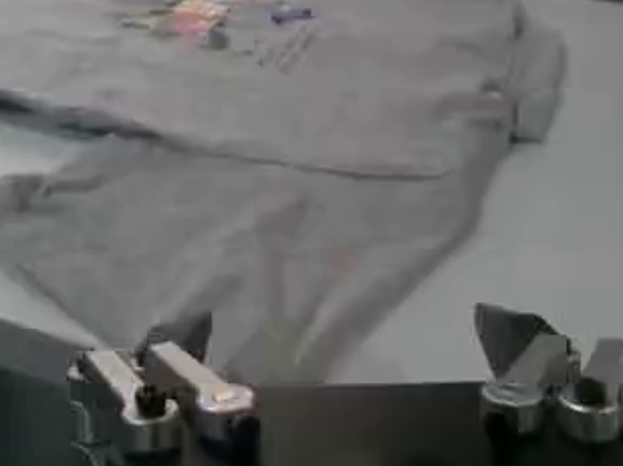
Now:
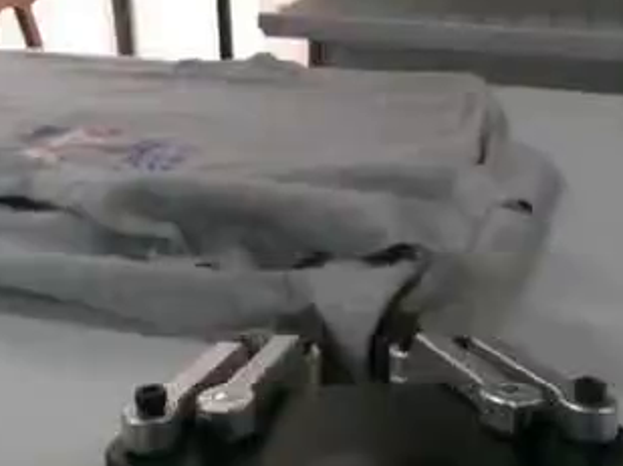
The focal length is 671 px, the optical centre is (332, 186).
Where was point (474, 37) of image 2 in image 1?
out of view
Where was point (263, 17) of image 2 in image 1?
out of view
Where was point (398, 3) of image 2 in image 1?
out of view
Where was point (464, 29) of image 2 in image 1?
out of view
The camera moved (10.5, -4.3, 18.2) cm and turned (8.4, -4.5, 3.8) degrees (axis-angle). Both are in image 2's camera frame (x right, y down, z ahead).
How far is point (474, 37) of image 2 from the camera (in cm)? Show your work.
Same point in image 1: out of view, so can't triangulate
Estimated depth: about 101.5 cm
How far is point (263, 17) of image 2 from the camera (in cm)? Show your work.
Same point in image 1: out of view, so can't triangulate
Estimated depth: about 111.9 cm
